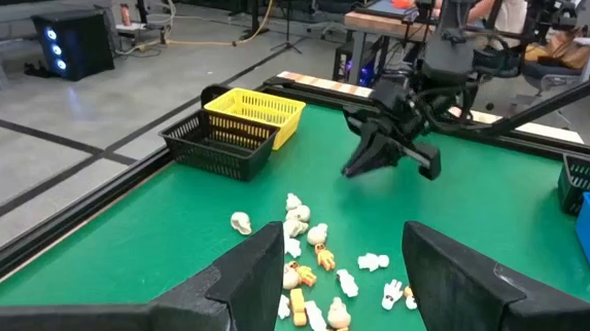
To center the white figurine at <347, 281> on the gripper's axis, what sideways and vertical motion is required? You'd move 2.5 cm to the right and 16.7 cm down.
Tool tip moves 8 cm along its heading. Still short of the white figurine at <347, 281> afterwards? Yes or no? yes
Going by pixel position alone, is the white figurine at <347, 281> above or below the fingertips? The white figurine at <347, 281> appears below the fingertips in the photo.
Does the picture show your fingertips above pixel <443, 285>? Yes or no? Yes.
